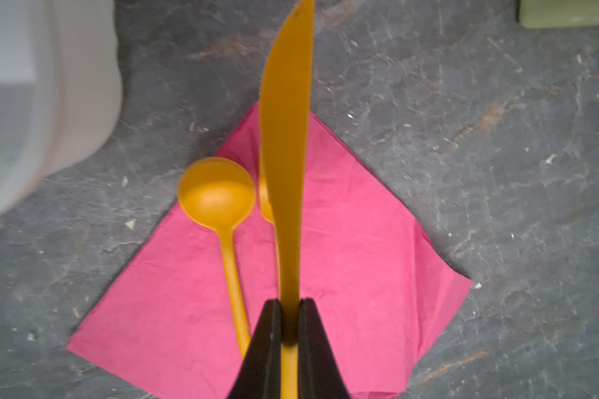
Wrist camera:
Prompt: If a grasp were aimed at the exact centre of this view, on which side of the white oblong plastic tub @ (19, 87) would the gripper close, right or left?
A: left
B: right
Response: B

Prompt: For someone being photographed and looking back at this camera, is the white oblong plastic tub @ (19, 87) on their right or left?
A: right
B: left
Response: A

